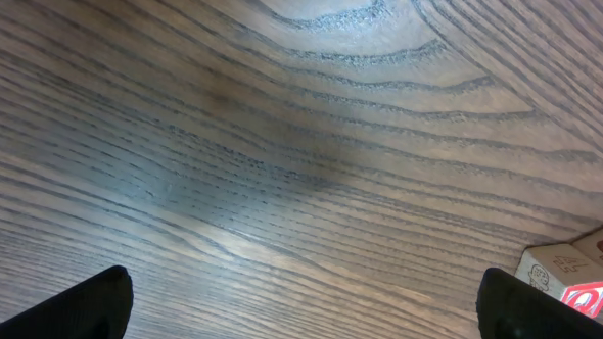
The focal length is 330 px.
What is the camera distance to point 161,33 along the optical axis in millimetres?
121

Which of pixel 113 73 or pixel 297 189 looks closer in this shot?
pixel 113 73

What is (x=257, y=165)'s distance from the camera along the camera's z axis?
150mm

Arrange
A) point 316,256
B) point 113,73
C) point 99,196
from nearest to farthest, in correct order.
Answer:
point 113,73 → point 99,196 → point 316,256

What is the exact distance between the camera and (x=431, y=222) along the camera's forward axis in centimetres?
18.0

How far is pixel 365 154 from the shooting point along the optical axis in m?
0.16

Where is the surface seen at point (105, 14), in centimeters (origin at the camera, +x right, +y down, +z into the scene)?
(-6.9, -5.5, 11.5)

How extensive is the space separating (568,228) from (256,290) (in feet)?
0.62

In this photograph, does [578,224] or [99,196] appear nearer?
[99,196]

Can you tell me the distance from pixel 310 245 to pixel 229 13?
0.12 m

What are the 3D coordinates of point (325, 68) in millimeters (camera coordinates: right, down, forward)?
(10, -41, 135)

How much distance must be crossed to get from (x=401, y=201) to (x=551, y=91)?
0.09 metres

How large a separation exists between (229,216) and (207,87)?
6.3cm

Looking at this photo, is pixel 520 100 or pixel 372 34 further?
pixel 520 100

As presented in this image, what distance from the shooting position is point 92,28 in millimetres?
117

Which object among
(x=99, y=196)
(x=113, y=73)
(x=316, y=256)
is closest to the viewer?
(x=113, y=73)

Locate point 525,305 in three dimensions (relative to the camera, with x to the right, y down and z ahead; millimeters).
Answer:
(51, 31, 75)

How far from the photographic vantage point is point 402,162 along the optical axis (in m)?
0.16

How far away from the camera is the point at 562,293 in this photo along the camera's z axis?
0.18 meters

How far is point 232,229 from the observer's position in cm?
16.4

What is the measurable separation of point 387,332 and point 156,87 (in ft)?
0.66

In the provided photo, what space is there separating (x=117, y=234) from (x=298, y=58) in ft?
0.38

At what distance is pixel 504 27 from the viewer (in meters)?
0.14
